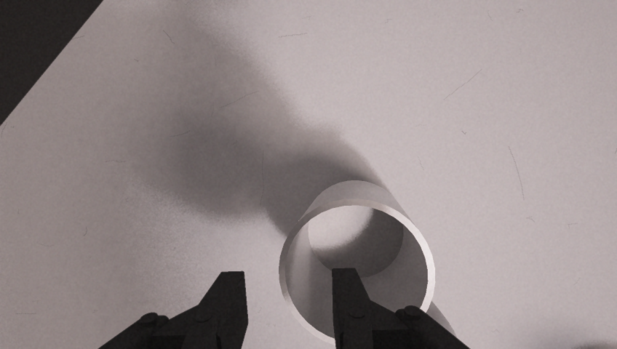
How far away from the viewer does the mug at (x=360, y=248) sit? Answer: 0.225 metres
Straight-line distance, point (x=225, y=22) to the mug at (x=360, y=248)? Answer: 0.178 metres
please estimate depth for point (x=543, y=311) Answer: 0.216 metres
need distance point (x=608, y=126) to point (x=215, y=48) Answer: 0.252 metres
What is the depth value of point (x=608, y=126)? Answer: 0.202 metres
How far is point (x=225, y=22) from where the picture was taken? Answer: 0.229 metres
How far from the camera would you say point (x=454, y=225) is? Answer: 0.219 metres
